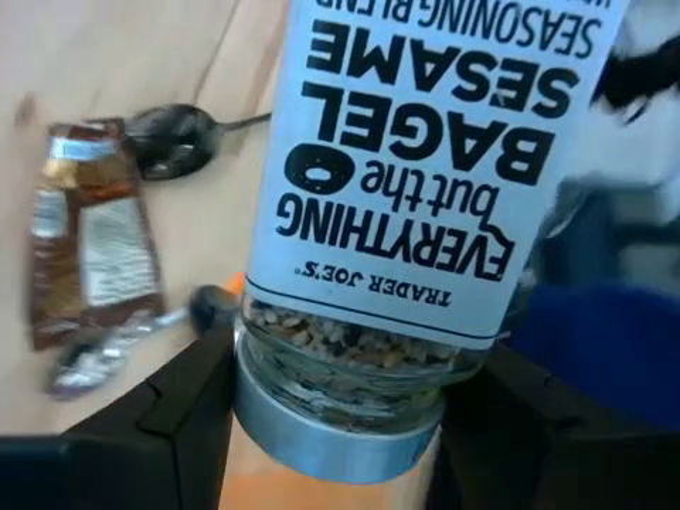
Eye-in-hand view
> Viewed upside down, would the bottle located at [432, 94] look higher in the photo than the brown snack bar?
no
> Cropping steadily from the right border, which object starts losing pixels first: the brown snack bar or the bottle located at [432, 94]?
the bottle
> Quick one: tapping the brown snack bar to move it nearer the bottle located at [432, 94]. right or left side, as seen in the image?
left
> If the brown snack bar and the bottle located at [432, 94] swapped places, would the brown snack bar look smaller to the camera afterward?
no
